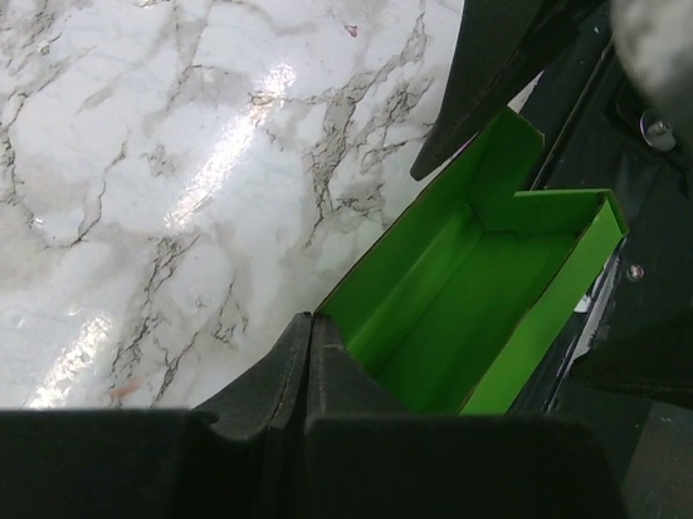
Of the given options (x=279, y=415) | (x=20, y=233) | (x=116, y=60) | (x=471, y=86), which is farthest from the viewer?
(x=116, y=60)

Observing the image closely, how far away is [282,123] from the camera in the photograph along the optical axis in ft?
0.836

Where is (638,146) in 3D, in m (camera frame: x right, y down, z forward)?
(0.190, -0.074, 0.323)

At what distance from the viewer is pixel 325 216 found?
254mm

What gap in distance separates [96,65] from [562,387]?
0.295 m

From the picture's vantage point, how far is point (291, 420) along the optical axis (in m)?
0.072

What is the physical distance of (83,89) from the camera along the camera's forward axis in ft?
0.749

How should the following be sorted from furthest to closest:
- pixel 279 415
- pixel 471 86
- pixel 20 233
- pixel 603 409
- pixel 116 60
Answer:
pixel 603 409
pixel 116 60
pixel 20 233
pixel 471 86
pixel 279 415

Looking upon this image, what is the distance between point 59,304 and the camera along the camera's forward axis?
0.211m

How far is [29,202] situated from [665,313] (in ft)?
1.167

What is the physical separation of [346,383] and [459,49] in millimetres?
82

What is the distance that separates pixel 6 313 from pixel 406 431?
0.747ft

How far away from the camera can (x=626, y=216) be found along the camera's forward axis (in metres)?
0.310

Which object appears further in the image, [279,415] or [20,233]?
[20,233]

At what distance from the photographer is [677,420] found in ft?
0.975

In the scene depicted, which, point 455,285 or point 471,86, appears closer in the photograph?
point 471,86

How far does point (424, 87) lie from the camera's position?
0.932ft

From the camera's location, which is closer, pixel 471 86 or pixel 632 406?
pixel 471 86

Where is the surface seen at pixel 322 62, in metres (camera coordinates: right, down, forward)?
(-0.013, -0.107, 0.267)

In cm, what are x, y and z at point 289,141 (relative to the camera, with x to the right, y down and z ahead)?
(-2.9, -6.1, 25.5)

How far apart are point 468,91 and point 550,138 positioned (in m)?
0.210

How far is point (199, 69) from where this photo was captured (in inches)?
9.70

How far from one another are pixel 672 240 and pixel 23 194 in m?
0.367
